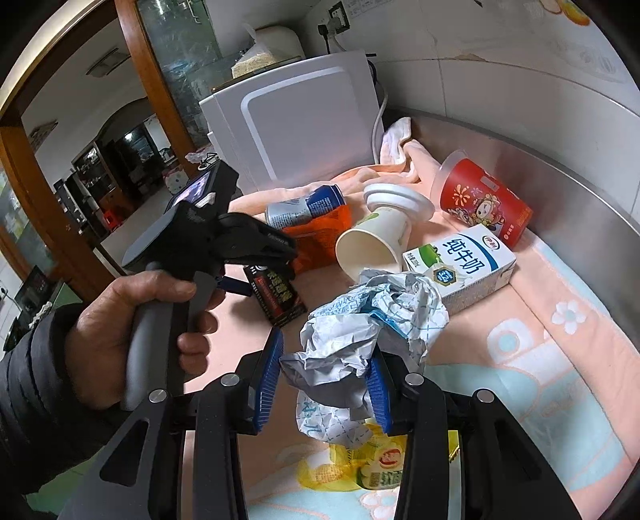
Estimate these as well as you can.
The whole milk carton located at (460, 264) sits 20 centimeters from the camera.
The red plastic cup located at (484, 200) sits 21 centimeters from the camera.
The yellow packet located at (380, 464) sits 14 centimeters from the camera.
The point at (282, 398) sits 20 centimeters from the camera.
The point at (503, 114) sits 20 centimeters from the camera.
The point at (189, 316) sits 15 centimeters from the camera.
